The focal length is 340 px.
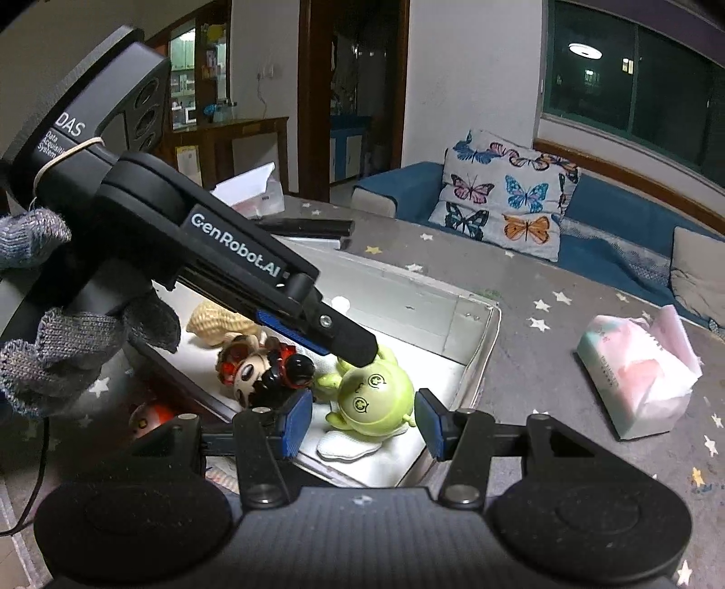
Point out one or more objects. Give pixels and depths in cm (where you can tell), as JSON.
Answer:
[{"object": "red-and-black figurine", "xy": [268, 372], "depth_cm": 19.9}, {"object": "orange-and-white toy", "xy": [152, 419]}, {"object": "green round-headed toy", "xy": [376, 399], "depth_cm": 18.9}]

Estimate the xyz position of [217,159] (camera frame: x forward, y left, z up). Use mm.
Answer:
(2436, 1220, 1303)

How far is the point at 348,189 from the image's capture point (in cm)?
319.5

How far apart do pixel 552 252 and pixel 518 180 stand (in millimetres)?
371

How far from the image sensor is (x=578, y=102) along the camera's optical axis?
1.67 m

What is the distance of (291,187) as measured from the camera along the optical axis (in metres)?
2.61

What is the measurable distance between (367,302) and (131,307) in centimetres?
22.7

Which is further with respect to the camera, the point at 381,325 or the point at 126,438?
the point at 381,325

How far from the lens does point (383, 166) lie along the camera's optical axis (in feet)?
11.81

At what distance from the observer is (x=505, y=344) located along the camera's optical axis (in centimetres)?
32.4

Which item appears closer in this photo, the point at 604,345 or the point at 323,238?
the point at 604,345

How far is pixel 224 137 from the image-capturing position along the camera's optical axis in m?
1.93

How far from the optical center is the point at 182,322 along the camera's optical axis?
1.045 ft

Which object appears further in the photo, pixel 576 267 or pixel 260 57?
pixel 260 57

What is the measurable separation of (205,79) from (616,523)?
12.400ft

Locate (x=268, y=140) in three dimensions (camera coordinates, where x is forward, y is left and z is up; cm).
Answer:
(238.3, 75.8, 139.9)

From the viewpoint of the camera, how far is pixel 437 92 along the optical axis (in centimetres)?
166.1

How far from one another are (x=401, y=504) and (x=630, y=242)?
1924 mm
